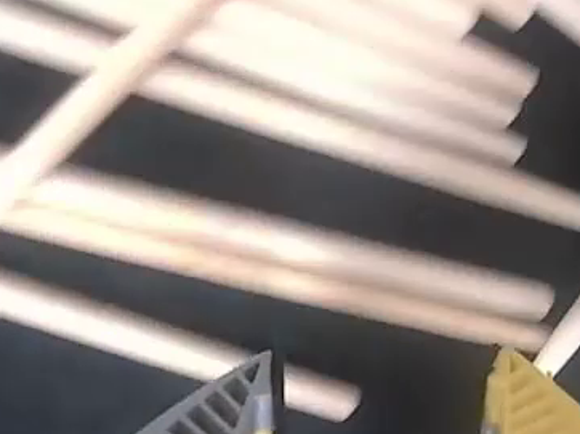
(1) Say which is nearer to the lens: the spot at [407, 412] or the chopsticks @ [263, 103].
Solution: chopsticks @ [263, 103]
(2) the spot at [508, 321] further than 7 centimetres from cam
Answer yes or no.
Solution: Yes
